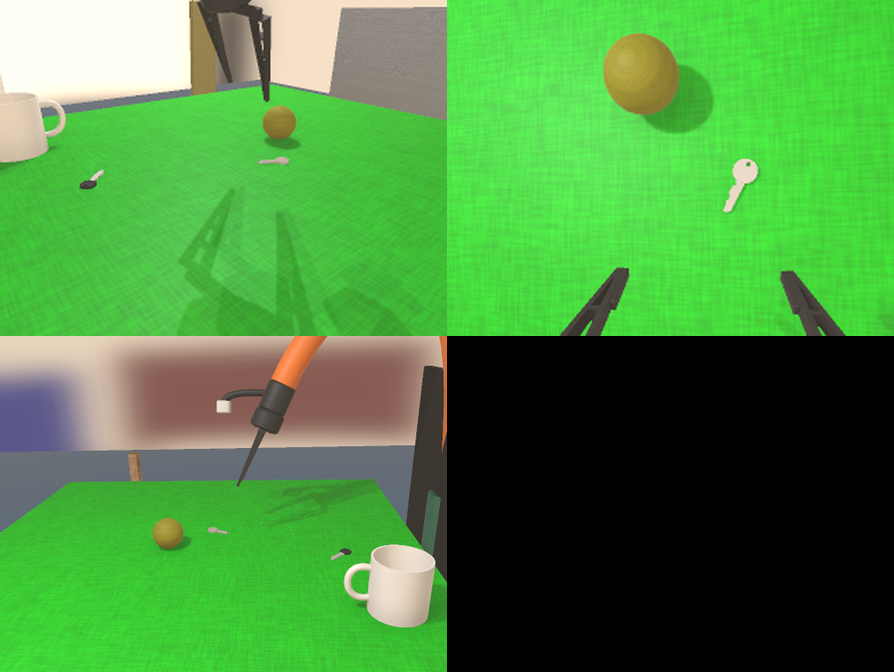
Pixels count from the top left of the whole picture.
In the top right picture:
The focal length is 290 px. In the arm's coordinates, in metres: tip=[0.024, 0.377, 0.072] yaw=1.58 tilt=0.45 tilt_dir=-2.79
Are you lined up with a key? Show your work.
Key: at (742, 179)
Where the gripper would land: (725, 245)
Gap right in the image ~ 0.015 m
Gap up in the image ~ 0.057 m
Image right, in the arm's axes = (cos(yaw), sin(yaw)) = (cos(1.58), sin(1.58)) = (-0.009, 1.000)
Image up, in the arm's axes = (-sin(yaw), cos(yaw)) = (-1.000, -0.009)
Move = gap right * image right + gap up * image up = 0.015 * (-0.009, 1.000) + 0.057 * (-1.000, -0.009) = (-0.057, 0.014) m
New position = tip + move = (0.024, 0.377) + (-0.057, 0.014) = (-0.033, 0.391) m
Distance to move = sqrt((-0.057)**2 + 0.014**2) = 0.059 m
Lined up (within 0.02 m)? 0.059 >= 0.02, so no
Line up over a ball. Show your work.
Ball: at (640, 74)
Where the gripper would land: (725, 245)
Gap right in the image ~ -0.058 m
Gap up in the image ~ 0.128 m
Image right, in the arm's axes = (cos(yaw), sin(yaw)) = (cos(1.58), sin(1.58)) = (-0.009, 1.000)
Image up, in the arm's axes = (-sin(yaw), cos(yaw)) = (-1.000, -0.009)
Move = gap right * image right + gap up * image up = -0.058 * (-0.009, 1.000) + 0.128 * (-1.000, -0.009) = (-0.127, -0.059) m
New position = tip + move = (0.024, 0.377) + (-0.127, -0.059) = (-0.103, 0.318) m
Distance to move = sqrt((-0.127)**2 + (-0.059)**2) = 0.140 m
Lined up before the move (within 0.02 m)? 0.140 >= 0.02, so no
